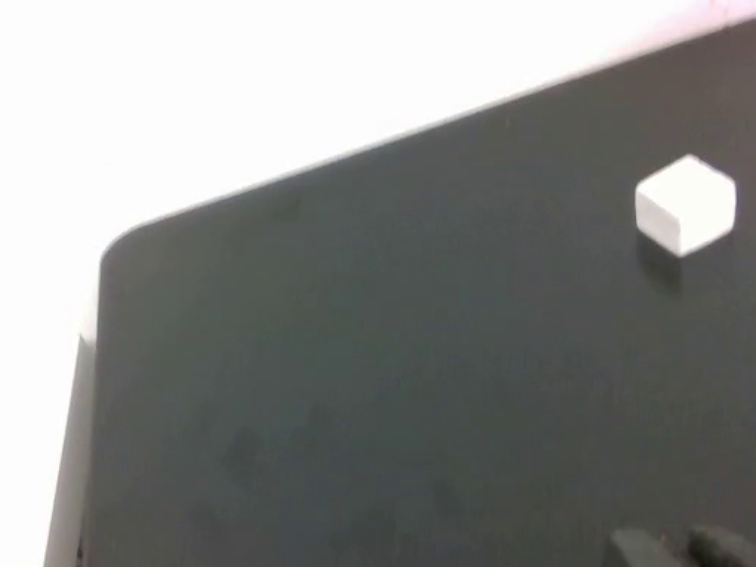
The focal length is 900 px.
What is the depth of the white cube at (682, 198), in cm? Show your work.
Physical size ≈ 4.5 cm
Edge pixels: (666, 168), (707, 243)
Size in pixels = √((707 - 666)² + (243 - 168)²) = 85 px
Depth = focal length · physical size / size in pixels = 900 · 4.5 / 85 = 47.6 cm
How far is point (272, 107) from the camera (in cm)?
60.0
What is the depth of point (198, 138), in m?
0.603
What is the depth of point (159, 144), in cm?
59.9
